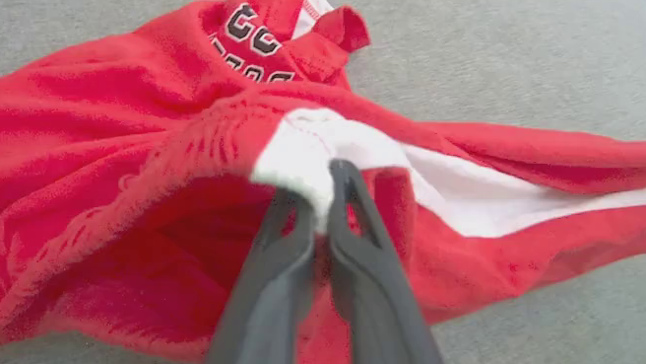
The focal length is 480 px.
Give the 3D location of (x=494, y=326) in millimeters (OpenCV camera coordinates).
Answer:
(79, 66, 232)

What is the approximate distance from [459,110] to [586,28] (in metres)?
0.207

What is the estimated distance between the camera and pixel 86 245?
0.428 ft

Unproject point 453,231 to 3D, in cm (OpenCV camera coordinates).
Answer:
(4.7, 1.8, 18.0)

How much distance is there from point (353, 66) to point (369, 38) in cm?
3.1

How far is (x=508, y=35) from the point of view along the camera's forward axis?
35.2cm

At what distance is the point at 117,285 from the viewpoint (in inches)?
5.91

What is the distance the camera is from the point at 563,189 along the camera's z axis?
0.203 m

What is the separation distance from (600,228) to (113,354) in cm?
19.5

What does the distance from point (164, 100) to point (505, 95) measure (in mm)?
218

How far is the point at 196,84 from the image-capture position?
203 mm

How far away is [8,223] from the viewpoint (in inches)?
5.73

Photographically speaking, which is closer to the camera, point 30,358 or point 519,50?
point 30,358

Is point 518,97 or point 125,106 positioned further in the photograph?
point 518,97

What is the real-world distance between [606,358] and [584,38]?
260 millimetres

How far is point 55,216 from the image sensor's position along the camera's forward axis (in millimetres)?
149

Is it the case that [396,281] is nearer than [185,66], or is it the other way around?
[396,281]

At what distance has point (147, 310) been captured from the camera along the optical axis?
0.151 metres

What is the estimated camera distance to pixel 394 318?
71 millimetres

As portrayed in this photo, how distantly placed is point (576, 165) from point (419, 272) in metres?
0.085

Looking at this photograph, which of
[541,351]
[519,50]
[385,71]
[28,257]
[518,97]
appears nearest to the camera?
[28,257]

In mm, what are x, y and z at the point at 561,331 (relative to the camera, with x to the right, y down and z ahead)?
(118, 74, 248)

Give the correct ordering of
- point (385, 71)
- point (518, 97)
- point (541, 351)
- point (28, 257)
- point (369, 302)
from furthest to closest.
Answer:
point (518, 97) > point (385, 71) > point (541, 351) > point (28, 257) > point (369, 302)
